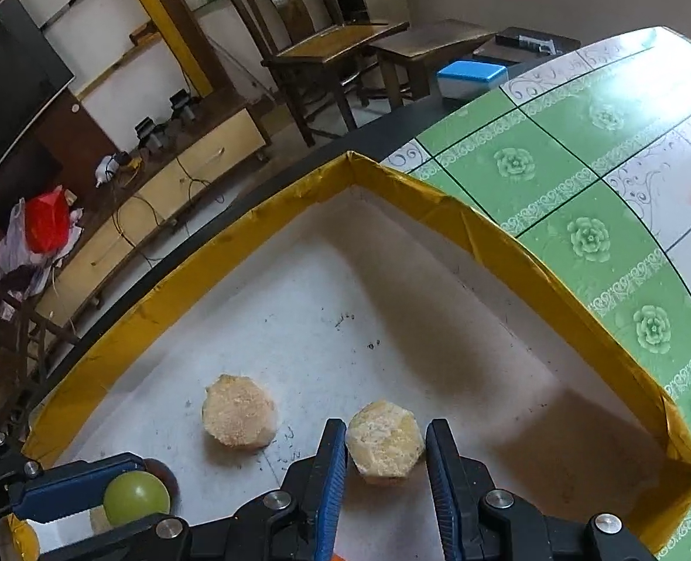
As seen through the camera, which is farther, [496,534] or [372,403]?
[372,403]

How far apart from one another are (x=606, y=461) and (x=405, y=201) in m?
0.127

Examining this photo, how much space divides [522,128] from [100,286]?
186.4 cm

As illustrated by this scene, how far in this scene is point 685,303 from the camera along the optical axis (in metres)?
0.106

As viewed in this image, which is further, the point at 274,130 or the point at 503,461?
the point at 274,130

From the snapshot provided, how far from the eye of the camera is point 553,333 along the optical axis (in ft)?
0.333

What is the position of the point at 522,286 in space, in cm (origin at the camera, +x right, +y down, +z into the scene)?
(5.6, 0.0, 10.4)

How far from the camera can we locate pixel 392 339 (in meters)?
0.141

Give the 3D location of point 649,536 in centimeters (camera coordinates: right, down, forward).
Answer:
(8.4, 6.8, 5.3)

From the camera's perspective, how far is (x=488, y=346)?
0.128 meters

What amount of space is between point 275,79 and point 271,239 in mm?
1426

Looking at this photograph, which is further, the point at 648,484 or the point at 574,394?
the point at 574,394

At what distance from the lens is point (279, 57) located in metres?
1.211

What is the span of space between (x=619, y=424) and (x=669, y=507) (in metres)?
0.035

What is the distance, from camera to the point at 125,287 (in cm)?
150.8

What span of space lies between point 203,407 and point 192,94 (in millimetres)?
1854

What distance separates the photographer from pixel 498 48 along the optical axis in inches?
33.03

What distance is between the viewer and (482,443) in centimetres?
11.2

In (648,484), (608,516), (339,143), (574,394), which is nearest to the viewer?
(608,516)

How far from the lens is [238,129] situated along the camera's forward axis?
144.0 centimetres

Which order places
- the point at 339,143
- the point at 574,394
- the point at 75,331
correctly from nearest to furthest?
1. the point at 574,394
2. the point at 339,143
3. the point at 75,331

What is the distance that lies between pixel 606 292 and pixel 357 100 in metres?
1.810

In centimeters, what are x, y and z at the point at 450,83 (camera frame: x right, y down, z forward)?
(6.7, -14.0, 21.6)
